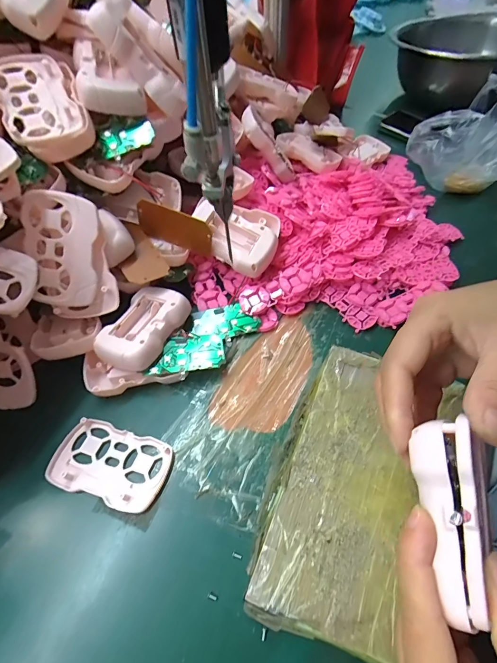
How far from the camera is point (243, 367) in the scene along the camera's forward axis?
1.057 ft

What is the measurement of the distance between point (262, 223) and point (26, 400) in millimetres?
278

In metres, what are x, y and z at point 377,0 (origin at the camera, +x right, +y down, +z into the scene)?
(0.356, -0.887, 0.960)

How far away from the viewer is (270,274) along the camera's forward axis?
37.4cm

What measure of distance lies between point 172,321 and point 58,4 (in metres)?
0.270

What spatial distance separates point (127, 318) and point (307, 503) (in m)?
0.221

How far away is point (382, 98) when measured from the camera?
693mm

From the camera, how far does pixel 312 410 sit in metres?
0.262

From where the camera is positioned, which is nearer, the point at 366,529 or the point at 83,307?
the point at 366,529

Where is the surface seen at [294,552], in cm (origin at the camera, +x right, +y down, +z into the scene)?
(3.0, 14.2, 20.2)

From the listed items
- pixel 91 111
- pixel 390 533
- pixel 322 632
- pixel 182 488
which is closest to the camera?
pixel 322 632

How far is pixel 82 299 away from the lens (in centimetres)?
30.8

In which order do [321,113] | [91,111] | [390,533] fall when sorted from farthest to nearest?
1. [321,113]
2. [91,111]
3. [390,533]

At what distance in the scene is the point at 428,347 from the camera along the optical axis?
168 millimetres

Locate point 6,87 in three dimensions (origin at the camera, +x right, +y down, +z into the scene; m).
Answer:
(-0.191, -0.194, 0.315)

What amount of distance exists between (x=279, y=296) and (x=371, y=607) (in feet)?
0.864

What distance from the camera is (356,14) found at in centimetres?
85.2

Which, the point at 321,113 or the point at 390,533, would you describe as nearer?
the point at 390,533

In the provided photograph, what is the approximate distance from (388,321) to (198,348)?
193 mm

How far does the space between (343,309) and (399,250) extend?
10.6cm

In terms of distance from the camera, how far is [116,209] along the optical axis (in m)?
0.364

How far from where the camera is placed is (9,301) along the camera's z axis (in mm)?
265

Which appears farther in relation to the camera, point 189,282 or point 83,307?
point 189,282
